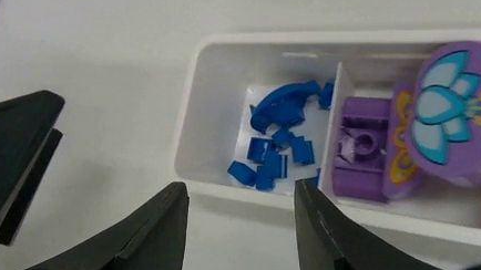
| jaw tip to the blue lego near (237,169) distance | 143 millimeters |
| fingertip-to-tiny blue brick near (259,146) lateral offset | right: 8 millimeters |
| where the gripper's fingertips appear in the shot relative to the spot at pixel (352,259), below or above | above |
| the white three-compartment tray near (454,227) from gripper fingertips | 101 millimeters |
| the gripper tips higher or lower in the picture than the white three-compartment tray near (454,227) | higher |
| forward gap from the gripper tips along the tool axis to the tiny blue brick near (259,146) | 101 millimeters |
